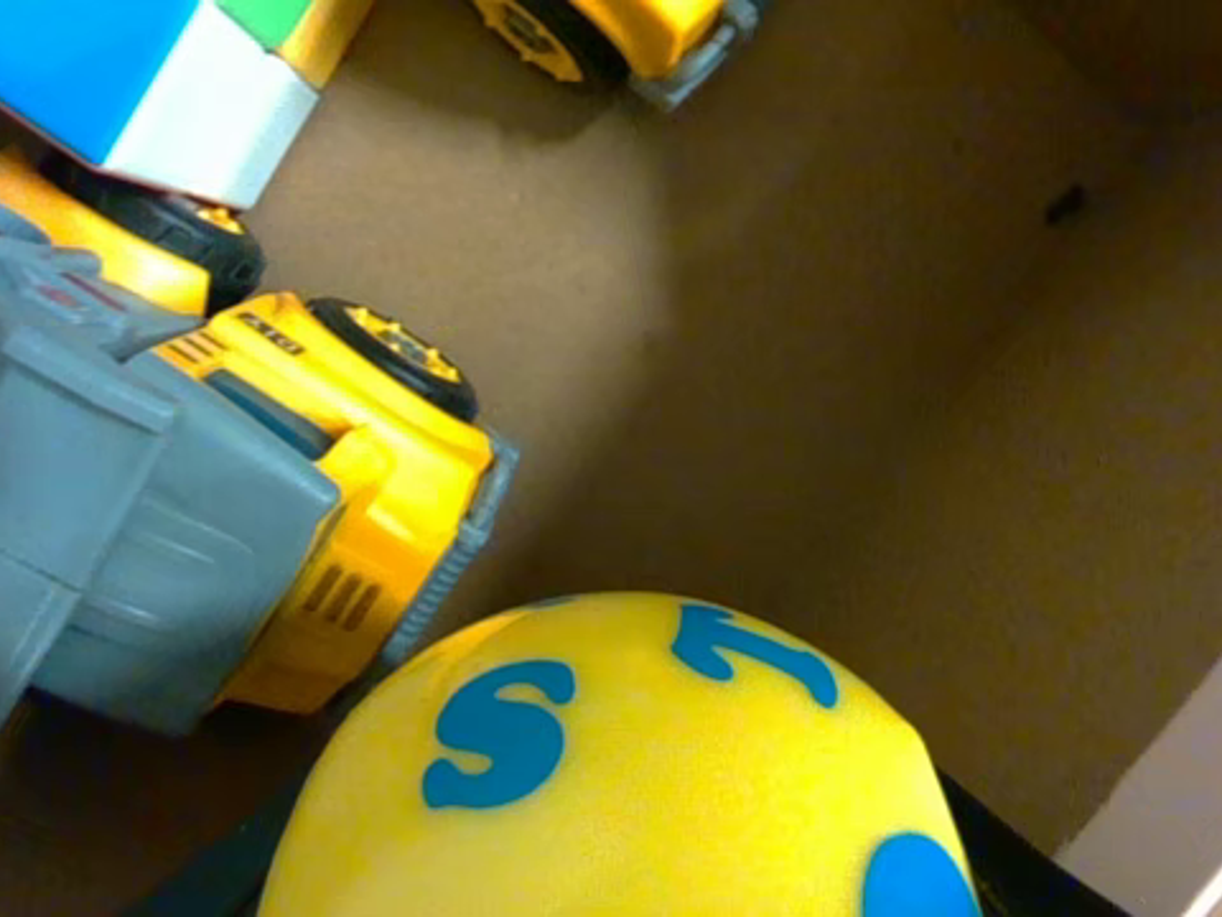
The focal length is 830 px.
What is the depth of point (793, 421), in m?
0.167
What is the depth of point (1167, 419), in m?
0.110
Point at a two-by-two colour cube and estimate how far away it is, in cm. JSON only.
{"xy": [166, 87], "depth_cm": 10.4}
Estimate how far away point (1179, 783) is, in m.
0.078
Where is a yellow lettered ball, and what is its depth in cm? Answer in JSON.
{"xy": [625, 760], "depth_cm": 6.5}
